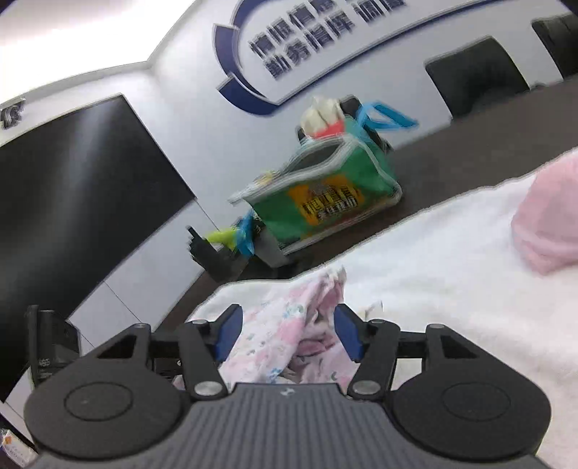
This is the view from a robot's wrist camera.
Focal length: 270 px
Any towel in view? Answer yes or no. yes
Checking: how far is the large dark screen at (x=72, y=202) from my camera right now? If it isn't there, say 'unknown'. The large dark screen at (x=72, y=202) is at a depth of 1.50 m.
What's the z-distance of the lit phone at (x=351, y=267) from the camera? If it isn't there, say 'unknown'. unknown
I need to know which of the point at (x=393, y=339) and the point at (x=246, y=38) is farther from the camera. Between the point at (x=393, y=339) and the point at (x=246, y=38), the one lying at greater depth is the point at (x=246, y=38).
